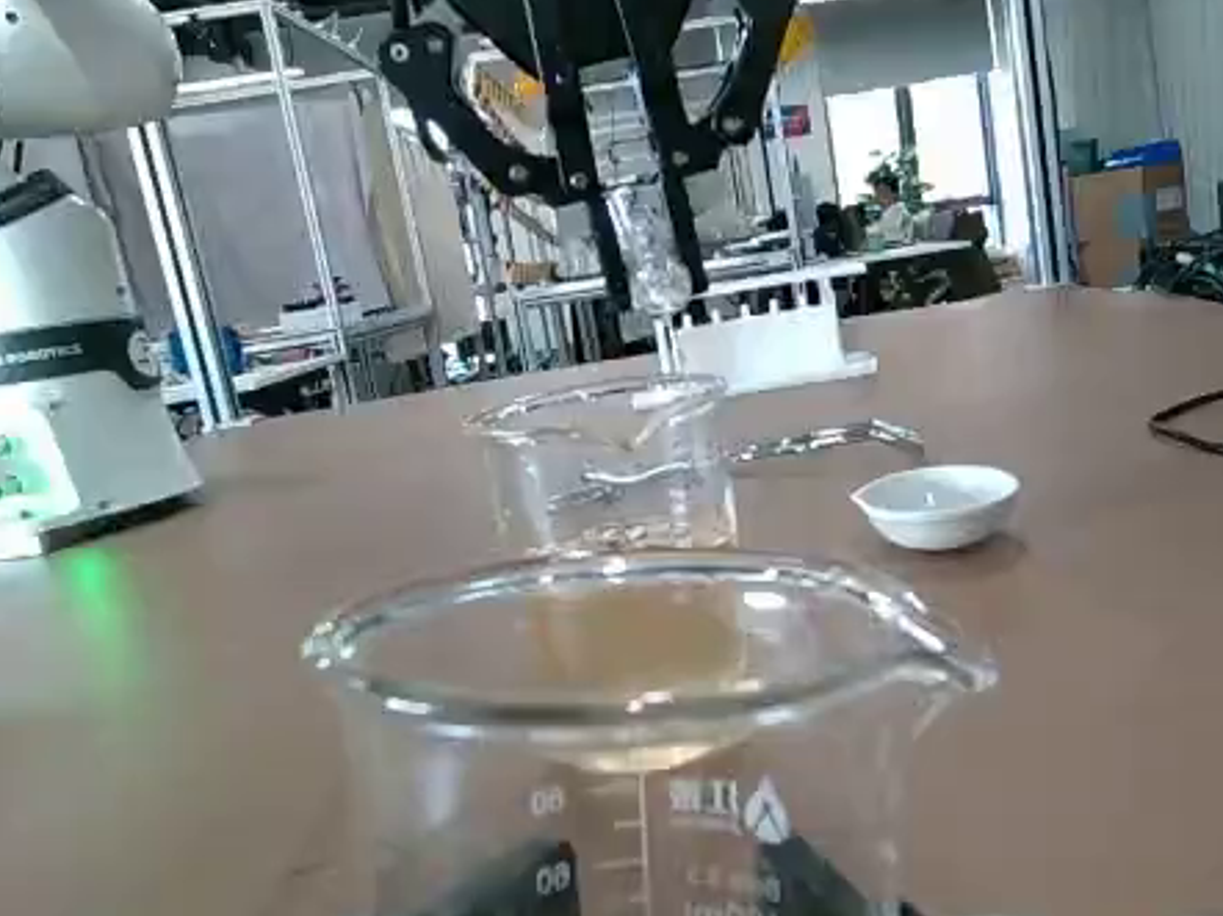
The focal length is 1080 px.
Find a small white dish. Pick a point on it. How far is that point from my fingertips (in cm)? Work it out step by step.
Where the fingertips would meet: pixel (681, 839), depth ≈ 15.6 cm
Small white dish: pixel (947, 507), depth ≈ 44.9 cm
Forward = object depth - fingertip depth = 44.9 - 15.6 = 29.3 cm
Right of the fingertips ≈ 9.6 cm
Down from the fingertips ≈ -3.6 cm
Distance = √(forward² + right² + down²) = √(29.3² + 9.6² + (-3.6)²) = 31.0 cm
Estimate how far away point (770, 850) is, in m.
0.12
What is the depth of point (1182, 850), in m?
0.23
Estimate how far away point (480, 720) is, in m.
0.12
